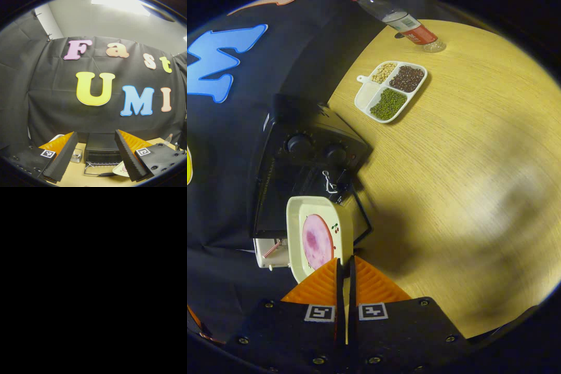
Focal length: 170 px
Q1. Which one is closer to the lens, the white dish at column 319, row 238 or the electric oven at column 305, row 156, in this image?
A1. the white dish

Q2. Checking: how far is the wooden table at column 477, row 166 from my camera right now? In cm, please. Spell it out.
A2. eighteen centimetres

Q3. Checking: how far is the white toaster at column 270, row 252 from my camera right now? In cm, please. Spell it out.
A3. forty-one centimetres

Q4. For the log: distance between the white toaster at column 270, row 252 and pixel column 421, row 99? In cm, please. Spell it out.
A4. fifty-nine centimetres

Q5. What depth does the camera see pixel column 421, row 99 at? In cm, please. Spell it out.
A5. twenty-three centimetres

